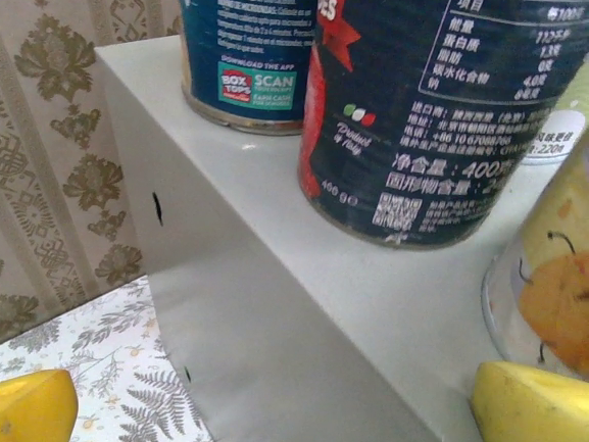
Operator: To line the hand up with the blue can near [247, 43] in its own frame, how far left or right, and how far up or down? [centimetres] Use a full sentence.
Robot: Aligning the claw with the blue can near [247, 43] in the gripper's own frame takes 0.9 centimetres left and 7.4 centimetres up.
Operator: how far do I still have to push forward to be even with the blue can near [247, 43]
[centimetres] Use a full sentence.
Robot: Along the gripper's pointing direction, the blue can near [247, 43] lies ahead of the fingertips by 9.4 centimetres.
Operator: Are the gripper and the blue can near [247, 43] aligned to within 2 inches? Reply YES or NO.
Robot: NO
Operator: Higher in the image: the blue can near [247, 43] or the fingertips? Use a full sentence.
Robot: In the image, the blue can near [247, 43] appears higher than the fingertips.
